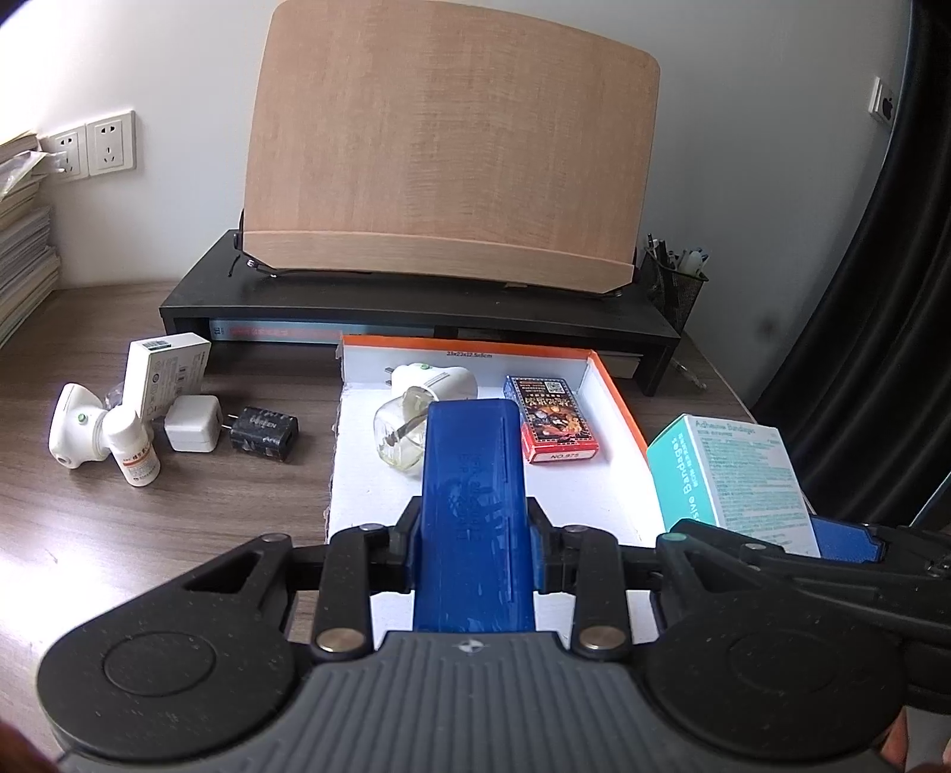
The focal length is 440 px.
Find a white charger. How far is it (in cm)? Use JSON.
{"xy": [193, 420], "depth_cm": 28.6}
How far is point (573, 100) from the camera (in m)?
0.340
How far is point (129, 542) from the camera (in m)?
0.227
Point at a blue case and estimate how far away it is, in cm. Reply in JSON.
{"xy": [474, 581], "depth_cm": 10.8}
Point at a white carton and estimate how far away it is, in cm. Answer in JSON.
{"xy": [166, 366], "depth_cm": 27.5}
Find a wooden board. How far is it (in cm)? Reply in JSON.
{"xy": [401, 116], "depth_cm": 32.9}
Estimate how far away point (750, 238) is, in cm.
56.0
